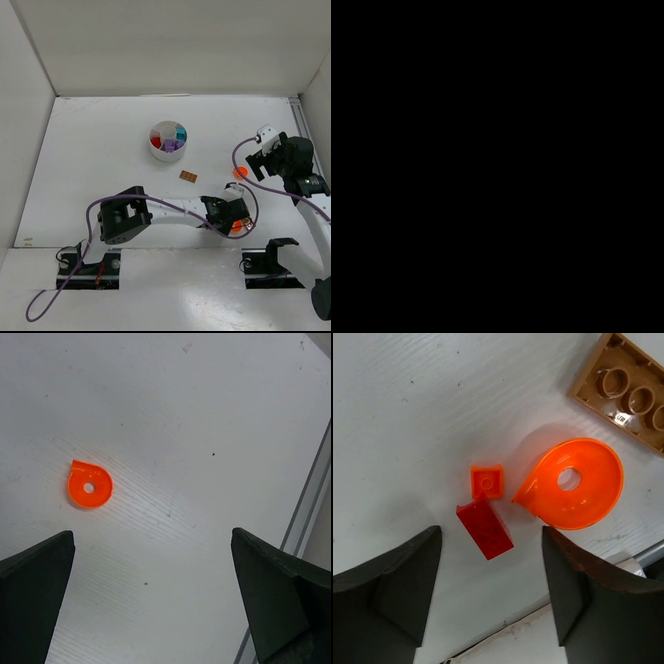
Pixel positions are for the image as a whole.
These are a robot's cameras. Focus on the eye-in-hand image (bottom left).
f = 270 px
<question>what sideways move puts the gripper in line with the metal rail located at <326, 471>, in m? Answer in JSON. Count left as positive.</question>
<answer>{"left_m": -0.292}</answer>
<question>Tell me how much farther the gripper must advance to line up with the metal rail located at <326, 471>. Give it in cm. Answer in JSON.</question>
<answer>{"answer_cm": 25.8}</answer>
